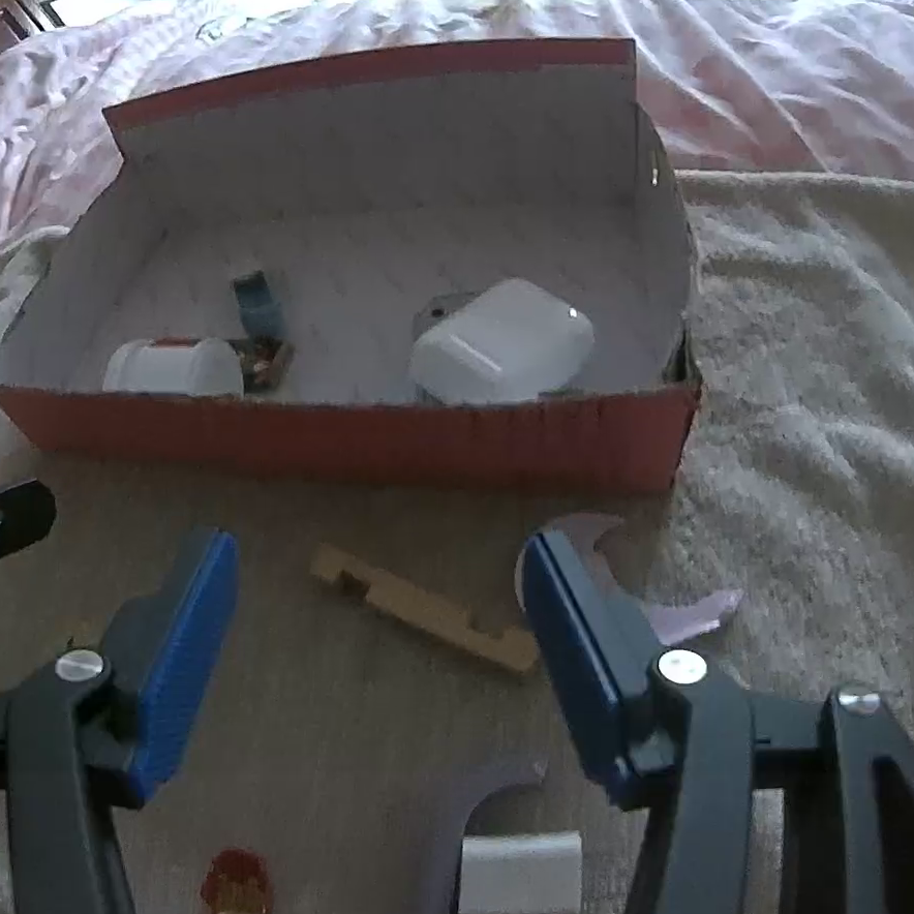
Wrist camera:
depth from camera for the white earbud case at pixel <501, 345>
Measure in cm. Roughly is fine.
19 centimetres
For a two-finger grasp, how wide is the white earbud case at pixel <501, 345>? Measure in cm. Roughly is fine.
6 centimetres
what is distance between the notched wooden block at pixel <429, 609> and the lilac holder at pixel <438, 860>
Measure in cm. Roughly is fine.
7 centimetres
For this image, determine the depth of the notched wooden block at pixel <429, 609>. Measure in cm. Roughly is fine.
17 centimetres
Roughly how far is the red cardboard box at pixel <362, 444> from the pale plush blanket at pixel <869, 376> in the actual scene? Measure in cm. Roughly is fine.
20 centimetres
